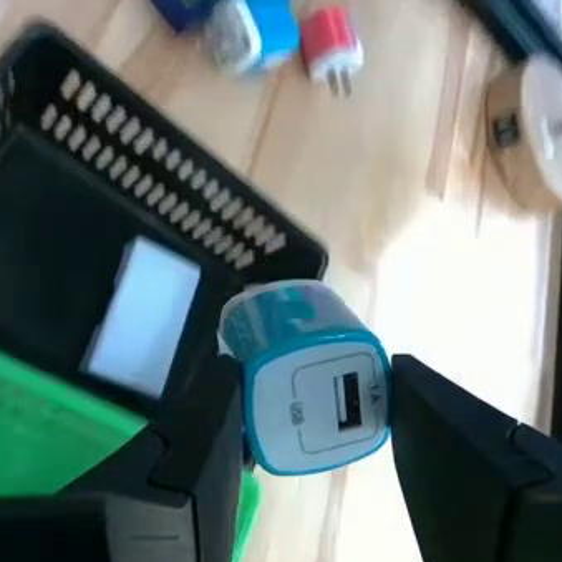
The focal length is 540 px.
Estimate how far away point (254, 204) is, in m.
0.242
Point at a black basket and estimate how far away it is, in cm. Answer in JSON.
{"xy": [55, 171], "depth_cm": 23.7}
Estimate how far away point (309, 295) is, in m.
0.114
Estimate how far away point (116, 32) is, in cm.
26.9
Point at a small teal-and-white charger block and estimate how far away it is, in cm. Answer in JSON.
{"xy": [305, 348], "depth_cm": 9.8}
